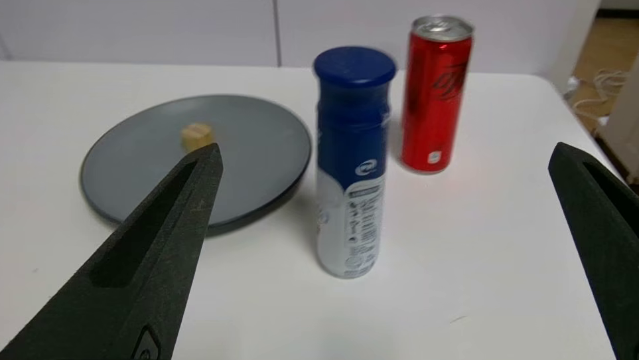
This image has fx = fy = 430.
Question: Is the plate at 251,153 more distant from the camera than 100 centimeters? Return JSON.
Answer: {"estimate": false}

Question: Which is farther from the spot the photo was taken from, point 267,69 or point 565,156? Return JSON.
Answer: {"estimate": "point 267,69"}

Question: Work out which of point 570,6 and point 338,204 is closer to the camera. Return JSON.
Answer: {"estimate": "point 338,204"}

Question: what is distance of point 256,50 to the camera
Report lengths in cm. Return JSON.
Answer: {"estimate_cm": 65}

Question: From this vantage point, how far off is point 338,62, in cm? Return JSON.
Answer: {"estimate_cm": 25}

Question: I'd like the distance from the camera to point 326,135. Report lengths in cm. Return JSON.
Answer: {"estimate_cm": 27}

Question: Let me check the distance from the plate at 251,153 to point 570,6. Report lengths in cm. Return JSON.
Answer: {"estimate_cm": 47}

